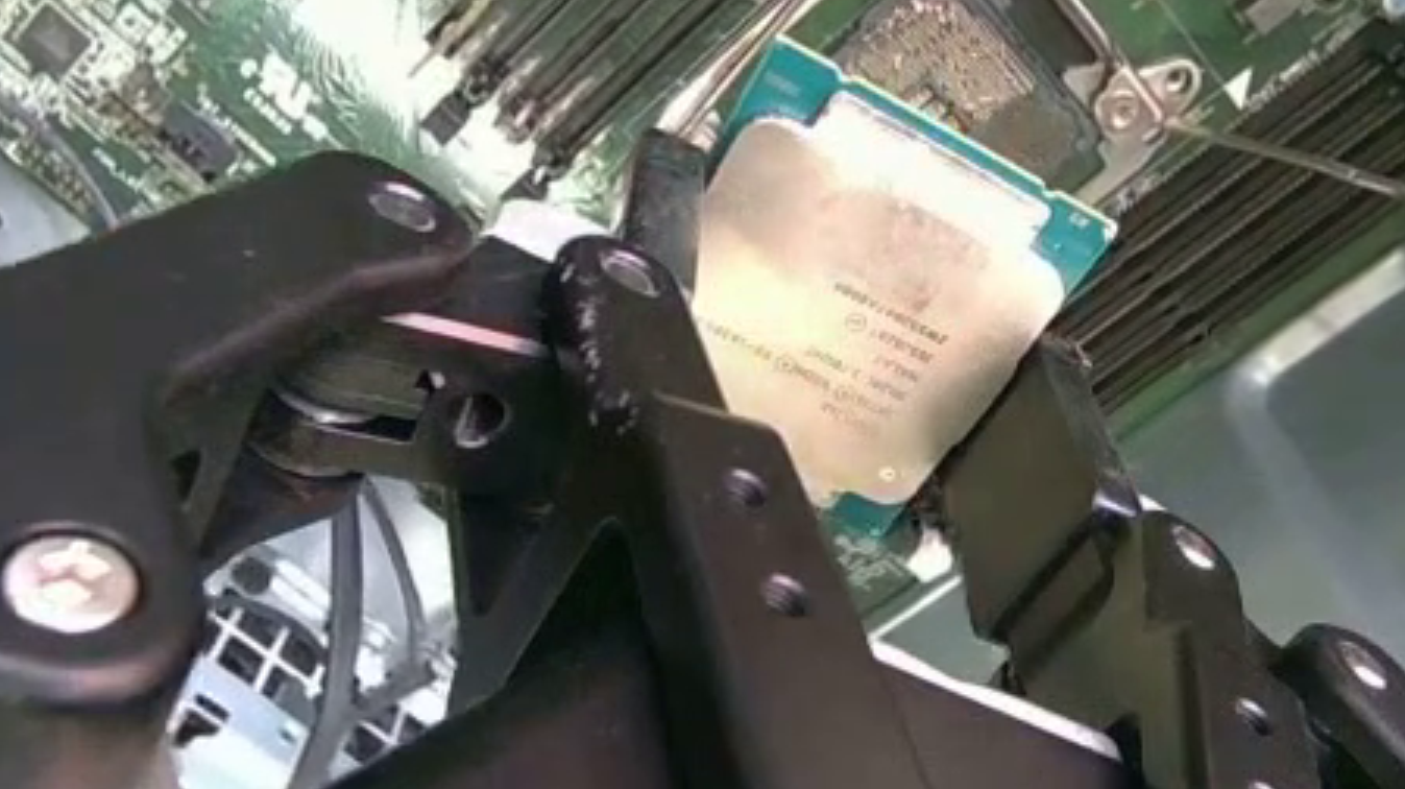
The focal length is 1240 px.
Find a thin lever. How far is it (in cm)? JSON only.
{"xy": [1315, 161], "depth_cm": 25.9}
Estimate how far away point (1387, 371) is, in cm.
25.6
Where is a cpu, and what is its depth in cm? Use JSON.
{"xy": [877, 289], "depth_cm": 14.2}
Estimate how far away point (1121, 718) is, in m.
0.10
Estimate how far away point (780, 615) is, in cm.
7.6
